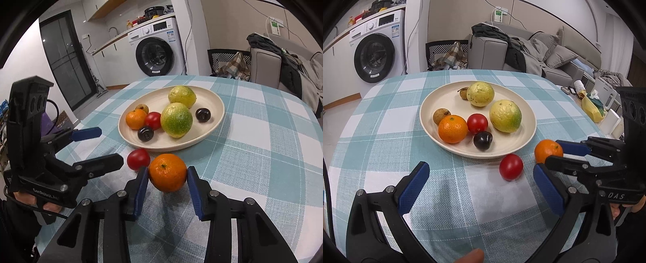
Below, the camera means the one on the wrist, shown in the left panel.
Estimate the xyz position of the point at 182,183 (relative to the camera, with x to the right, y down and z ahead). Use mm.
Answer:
(14, 41, 114)

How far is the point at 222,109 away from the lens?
18.5 cm

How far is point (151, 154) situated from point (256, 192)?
0.154 m

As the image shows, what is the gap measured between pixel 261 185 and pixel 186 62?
1210mm

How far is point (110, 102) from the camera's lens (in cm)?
38.7

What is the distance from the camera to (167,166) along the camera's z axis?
114mm

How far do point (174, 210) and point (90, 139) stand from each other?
0.249m

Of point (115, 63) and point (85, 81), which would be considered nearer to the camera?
point (115, 63)

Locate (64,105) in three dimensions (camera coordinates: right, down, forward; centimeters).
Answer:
(-128.0, -43.2, 109.7)

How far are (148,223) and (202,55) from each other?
135.7cm

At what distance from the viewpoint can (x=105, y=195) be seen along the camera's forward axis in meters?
0.149

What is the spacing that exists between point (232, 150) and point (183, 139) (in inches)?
2.92

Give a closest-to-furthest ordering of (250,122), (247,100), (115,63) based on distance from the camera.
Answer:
(250,122) < (247,100) < (115,63)

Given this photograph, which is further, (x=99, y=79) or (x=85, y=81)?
(x=99, y=79)

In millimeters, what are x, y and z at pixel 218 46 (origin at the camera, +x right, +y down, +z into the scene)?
(611, -1135, 1086)

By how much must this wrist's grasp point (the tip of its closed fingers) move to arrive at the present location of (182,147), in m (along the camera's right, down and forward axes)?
(0.017, -0.028, 0.026)

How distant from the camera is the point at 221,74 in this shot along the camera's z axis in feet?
4.095

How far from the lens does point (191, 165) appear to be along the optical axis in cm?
15.9

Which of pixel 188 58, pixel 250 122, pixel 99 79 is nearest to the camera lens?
pixel 250 122

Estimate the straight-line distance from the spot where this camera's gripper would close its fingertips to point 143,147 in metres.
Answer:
0.052

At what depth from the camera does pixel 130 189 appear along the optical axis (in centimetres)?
8.4

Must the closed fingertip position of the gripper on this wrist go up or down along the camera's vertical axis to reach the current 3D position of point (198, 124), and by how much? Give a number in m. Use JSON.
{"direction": "up", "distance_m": 0.062}

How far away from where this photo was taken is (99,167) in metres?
0.103

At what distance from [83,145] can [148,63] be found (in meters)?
1.290

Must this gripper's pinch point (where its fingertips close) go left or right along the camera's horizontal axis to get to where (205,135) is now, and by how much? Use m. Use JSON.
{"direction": "right", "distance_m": 0.048}

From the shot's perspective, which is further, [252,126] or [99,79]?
[99,79]

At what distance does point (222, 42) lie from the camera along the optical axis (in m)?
1.013
